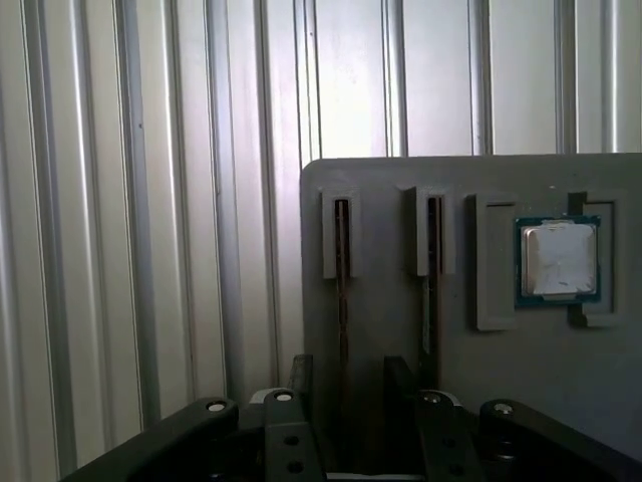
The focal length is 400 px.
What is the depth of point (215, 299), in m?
0.180
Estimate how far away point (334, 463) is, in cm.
17.4
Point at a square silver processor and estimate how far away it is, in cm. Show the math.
Location: (558, 248)
Edge pixels: (559, 220), (559, 296)
Size in pixels = 296 − 220 = 76 px
True size ≈ 3.2 cm
Distance = focal length × true size ÷ size in pixels = 400 × 3.2 ÷ 76 = 16.8 cm
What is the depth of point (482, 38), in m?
0.176
